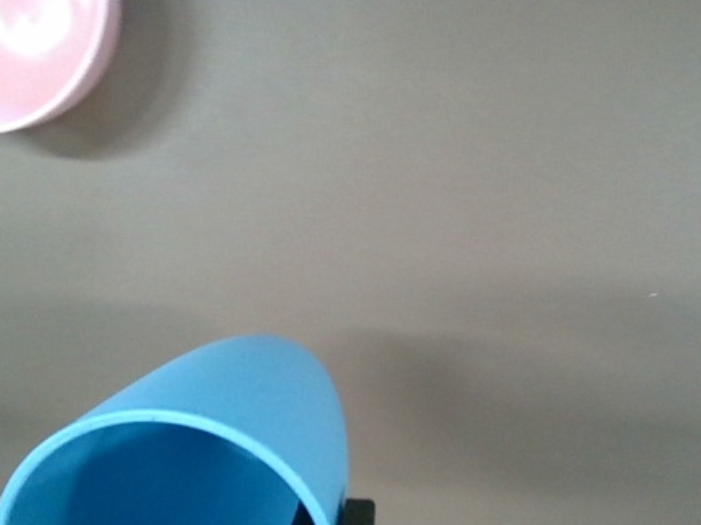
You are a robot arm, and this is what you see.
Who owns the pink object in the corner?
The photo can't tell me who owns it.
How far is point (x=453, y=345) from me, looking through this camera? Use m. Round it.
0.36
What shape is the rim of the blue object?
Round
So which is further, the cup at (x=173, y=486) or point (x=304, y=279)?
point (x=304, y=279)
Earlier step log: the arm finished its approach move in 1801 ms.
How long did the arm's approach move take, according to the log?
The approach move took 1801 ms.
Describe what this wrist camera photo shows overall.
A blue cup lies at the lower left, with small black parts, likely the gripper's, beside it. Part of a pink object shows in the top left corner. The rest is a plain grayish surface with soft shadows.
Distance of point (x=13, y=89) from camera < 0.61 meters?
yes
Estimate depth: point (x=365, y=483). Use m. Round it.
0.38
